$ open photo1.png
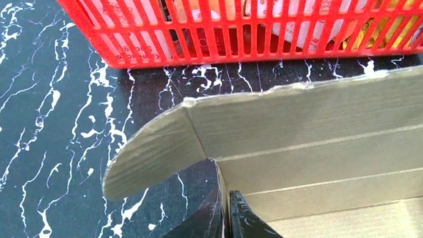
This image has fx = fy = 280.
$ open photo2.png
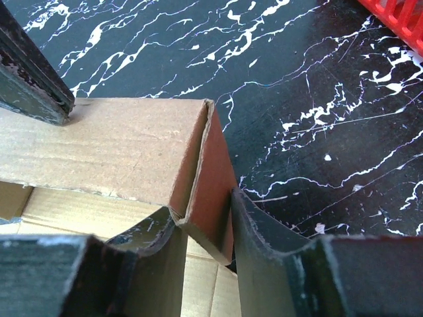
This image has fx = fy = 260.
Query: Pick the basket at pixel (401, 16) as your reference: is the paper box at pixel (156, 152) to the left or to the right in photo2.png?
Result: left
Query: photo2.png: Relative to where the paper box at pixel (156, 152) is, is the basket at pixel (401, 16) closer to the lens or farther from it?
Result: farther
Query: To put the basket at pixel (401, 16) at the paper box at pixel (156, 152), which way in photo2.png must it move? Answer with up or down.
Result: down
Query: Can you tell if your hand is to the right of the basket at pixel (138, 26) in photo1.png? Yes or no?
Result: yes
